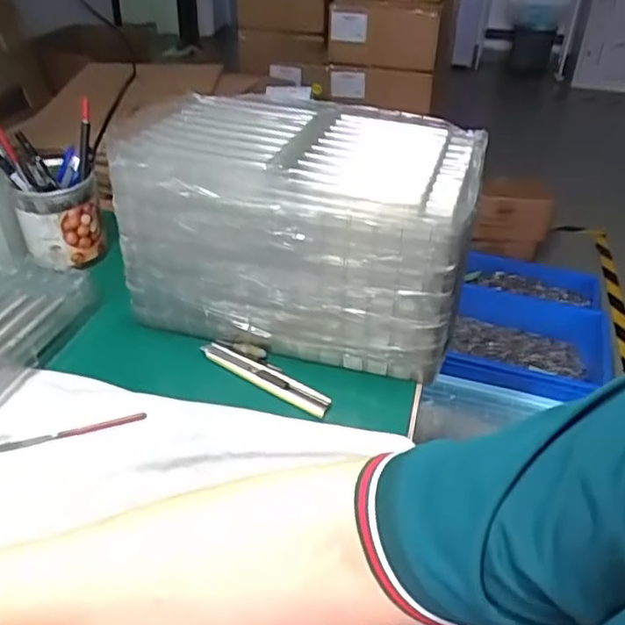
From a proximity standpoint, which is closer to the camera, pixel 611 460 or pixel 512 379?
pixel 611 460

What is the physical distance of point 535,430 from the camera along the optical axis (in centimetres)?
25.3

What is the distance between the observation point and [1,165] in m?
0.571

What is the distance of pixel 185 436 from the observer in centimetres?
46.8

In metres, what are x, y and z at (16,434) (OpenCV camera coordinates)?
(-0.220, 0.090, 0.469)

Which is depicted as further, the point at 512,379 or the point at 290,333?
the point at 512,379

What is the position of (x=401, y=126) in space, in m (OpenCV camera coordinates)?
(0.079, -0.164, 0.559)

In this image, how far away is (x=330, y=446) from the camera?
44.8cm

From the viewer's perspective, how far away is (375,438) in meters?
0.462

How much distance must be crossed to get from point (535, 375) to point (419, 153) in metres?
0.903

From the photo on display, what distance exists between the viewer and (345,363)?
1.719 ft

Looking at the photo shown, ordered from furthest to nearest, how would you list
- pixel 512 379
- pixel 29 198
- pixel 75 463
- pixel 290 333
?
1. pixel 512 379
2. pixel 29 198
3. pixel 290 333
4. pixel 75 463

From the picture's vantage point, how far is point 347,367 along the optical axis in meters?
0.526

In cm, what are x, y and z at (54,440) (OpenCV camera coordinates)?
(-18.9, 9.4, 46.3)

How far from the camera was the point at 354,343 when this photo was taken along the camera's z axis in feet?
1.688

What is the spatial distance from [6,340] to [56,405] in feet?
0.235

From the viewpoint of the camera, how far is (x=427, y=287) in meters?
0.465

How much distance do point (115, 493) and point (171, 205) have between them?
216mm

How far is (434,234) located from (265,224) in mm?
125

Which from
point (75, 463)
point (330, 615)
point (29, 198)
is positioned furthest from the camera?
point (29, 198)

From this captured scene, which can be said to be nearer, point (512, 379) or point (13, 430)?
point (13, 430)

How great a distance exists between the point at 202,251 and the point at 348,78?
1332 mm

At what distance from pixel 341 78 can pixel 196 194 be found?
135.2cm
